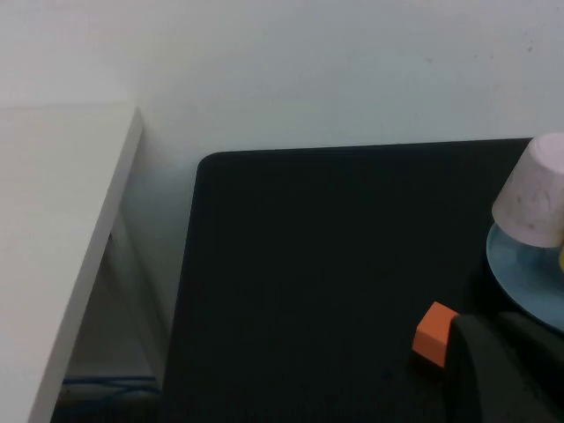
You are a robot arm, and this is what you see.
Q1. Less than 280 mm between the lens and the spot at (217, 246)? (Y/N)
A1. N

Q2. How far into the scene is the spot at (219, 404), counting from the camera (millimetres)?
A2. 501 mm

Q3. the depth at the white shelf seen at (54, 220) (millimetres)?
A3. 574 mm

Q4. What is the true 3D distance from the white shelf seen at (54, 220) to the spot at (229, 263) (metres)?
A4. 0.195 m

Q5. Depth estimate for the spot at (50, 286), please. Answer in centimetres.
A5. 50.6 cm

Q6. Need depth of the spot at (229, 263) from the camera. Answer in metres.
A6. 0.629 m

